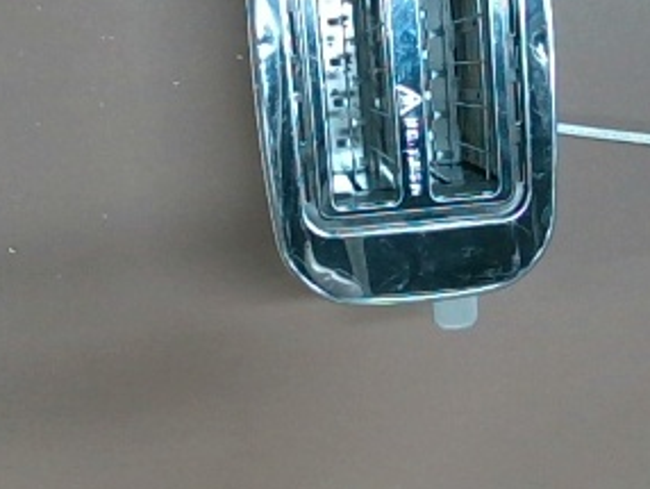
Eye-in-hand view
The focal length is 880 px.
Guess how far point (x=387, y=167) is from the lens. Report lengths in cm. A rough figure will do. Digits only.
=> 49
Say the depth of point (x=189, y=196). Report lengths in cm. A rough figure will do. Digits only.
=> 64
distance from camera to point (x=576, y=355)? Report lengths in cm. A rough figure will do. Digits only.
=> 67
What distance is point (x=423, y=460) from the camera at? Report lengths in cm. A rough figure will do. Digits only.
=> 68
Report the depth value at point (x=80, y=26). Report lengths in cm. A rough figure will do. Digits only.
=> 61
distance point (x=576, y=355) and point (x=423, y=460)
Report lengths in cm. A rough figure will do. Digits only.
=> 14
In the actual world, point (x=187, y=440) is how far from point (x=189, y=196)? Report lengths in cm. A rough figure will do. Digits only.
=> 19
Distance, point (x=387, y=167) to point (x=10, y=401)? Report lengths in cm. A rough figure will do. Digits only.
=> 36
